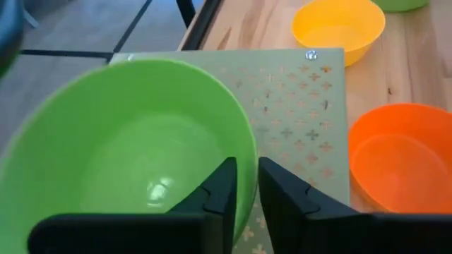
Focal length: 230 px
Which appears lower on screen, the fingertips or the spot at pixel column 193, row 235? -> In the photo, the spot at pixel column 193, row 235 appears lower than the fingertips.
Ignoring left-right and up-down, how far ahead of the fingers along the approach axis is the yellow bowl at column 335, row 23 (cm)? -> It's 29.5 cm.
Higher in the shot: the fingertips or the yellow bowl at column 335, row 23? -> In the shot, the yellow bowl at column 335, row 23 appears higher than the fingertips.
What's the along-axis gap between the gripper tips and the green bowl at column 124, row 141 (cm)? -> Looks like 3.8 cm.
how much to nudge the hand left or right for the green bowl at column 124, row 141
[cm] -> About 7.6 cm to the left.
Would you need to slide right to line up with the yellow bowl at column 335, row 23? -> Yes.
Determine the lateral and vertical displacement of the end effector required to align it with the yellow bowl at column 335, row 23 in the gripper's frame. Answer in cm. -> You'd move 15.7 cm to the right and 9.0 cm up.
